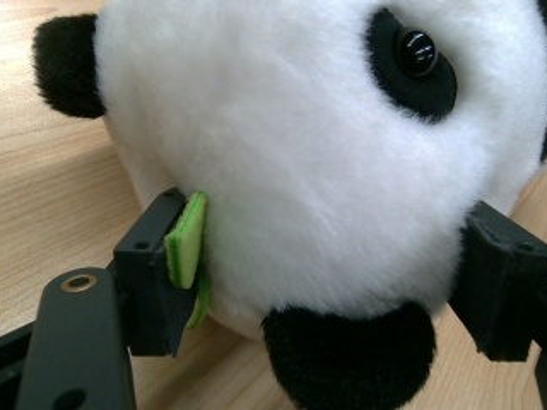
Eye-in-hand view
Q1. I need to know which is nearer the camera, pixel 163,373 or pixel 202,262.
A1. pixel 202,262

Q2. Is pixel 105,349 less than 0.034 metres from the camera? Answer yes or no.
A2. No.

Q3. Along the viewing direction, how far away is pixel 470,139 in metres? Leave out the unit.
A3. 0.091

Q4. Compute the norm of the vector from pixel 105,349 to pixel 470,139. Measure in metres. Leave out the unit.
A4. 0.090

